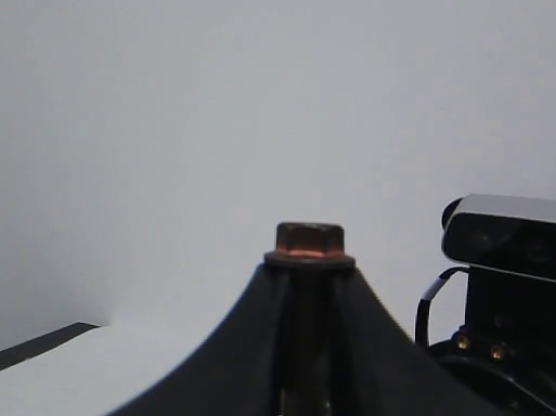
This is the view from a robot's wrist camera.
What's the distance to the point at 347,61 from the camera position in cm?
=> 69.0
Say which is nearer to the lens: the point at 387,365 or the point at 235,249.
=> point at 387,365
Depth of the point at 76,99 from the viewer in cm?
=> 84.7
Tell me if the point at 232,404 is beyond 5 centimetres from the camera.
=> Yes.
